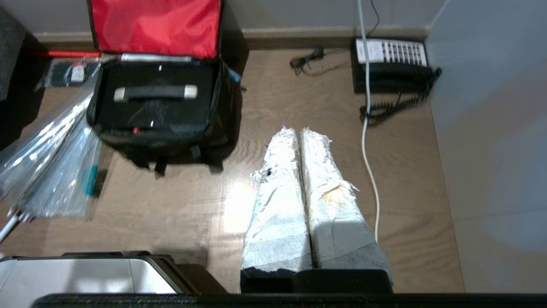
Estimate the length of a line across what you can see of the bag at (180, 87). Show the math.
True size ≈ 32.8 cm
Edges: (95, 87), (232, 87)
Apparent size = 232 − 95 = 137 px
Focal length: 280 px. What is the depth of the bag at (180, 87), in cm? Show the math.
Distance = focal length × true size ÷ apparent size = 280 × 32.8 ÷ 137 = 67.0 cm
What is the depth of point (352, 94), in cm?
82.3
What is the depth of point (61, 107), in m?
0.842
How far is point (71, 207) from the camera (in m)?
0.717
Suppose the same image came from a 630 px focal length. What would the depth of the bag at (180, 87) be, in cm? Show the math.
Distance = focal length × true size ÷ apparent size = 630 × 32.8 ÷ 137 = 150.8 cm
